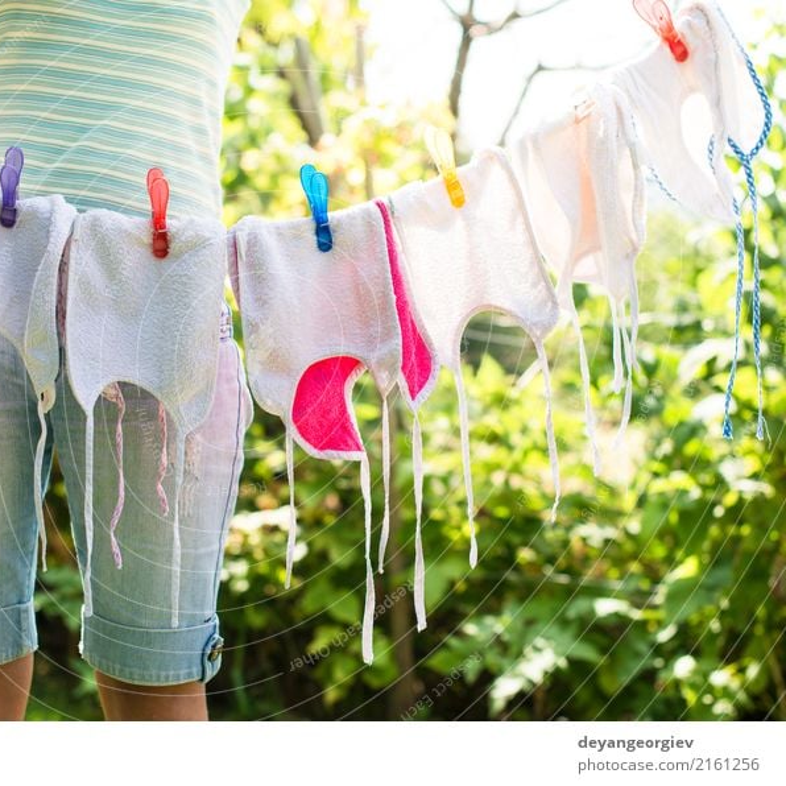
the plastic clothespin near (158, 212) depth estimate - 1.55 m
sensor-to-purple clothespin near (11, 185) distance - 1.54 m
the yellow clothespin near (445, 164) camera range - 1.57 m
depth to the terry cloth bib near (330, 343) - 1.59 m
depth reading for the blue clothespin near (318, 203) - 1.58 m
viewer distance to the point at (547, 177) - 1.58 m
depth to the point at (396, 268) - 1.59 m
